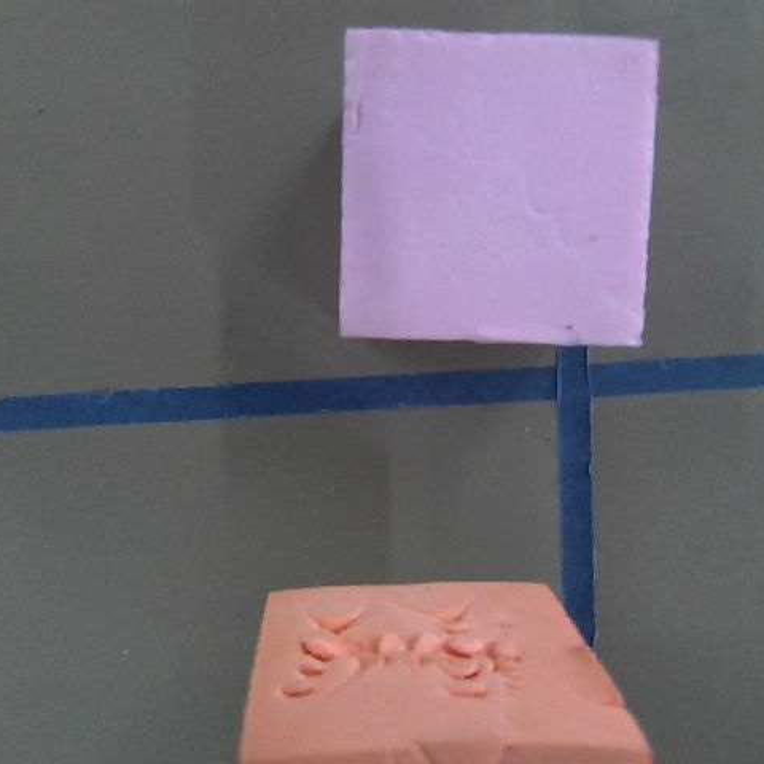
| proximity winner the orange block at (413, 672) vs the pink block at (497, 198) | The orange block. |
| true width of the pink block at (497, 198) | 61 millimetres. |
| dist the orange block at (413, 672) to the pink block at (497, 198) | 91 millimetres. |
